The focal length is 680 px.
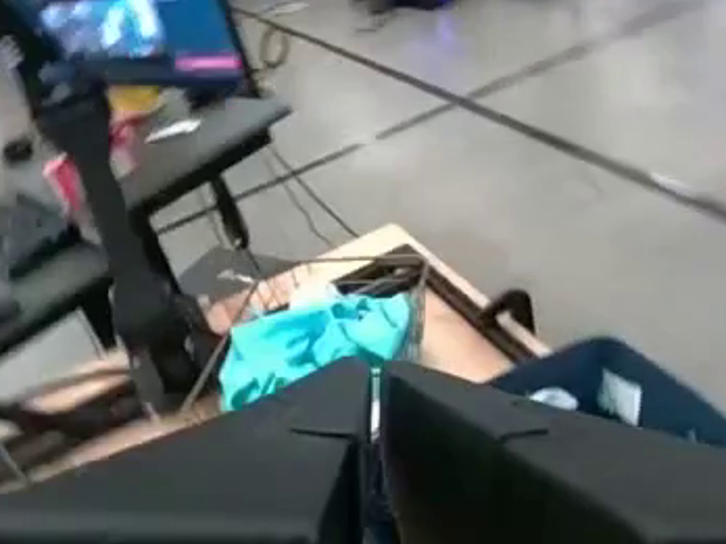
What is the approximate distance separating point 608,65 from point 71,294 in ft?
10.909

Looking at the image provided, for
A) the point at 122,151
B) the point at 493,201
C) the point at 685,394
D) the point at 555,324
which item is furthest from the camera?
the point at 493,201

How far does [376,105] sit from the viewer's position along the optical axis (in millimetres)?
3988

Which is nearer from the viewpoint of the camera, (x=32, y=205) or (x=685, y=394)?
(x=685, y=394)

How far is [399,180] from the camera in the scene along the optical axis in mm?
3180

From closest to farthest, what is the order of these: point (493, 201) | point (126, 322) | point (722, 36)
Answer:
point (126, 322)
point (493, 201)
point (722, 36)

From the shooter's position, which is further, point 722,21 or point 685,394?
point 722,21

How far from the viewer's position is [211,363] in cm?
89.5

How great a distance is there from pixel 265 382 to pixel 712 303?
69.89 inches

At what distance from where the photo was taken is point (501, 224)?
267.7 centimetres

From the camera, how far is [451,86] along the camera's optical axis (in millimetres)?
3907

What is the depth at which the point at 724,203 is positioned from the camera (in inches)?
96.18

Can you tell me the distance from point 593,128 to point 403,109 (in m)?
1.091

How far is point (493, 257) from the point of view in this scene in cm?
252.4

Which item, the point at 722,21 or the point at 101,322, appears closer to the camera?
the point at 101,322

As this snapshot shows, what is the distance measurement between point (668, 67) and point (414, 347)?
324.3cm

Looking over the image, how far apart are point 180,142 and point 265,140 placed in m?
0.168

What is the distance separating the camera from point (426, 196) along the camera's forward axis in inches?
118.06

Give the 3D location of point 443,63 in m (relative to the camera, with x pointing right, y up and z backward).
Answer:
(0.492, 1.298, -4.244)

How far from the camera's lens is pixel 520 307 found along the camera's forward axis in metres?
0.876

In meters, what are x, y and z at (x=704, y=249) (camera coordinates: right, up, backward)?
(1.104, 0.074, -2.273)

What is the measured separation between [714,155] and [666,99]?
1.940 ft

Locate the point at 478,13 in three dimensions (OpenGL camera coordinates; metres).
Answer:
(0.829, 1.873, -4.949)
